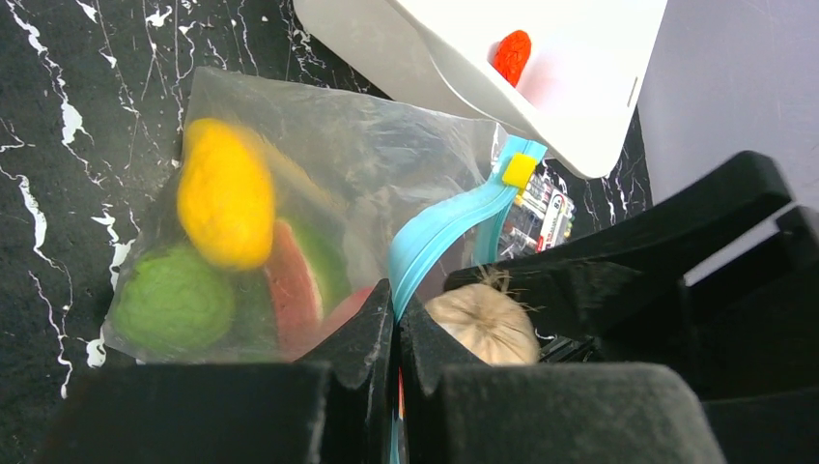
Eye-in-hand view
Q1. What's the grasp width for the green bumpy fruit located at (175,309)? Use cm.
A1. about 7.2 centimeters

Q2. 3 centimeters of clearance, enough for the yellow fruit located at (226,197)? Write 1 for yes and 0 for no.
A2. 0

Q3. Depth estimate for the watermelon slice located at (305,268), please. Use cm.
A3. about 28.3 centimeters

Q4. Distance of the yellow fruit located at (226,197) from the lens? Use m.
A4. about 0.276 meters

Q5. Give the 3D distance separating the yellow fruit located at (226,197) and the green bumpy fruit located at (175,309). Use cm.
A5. about 8.1 centimeters

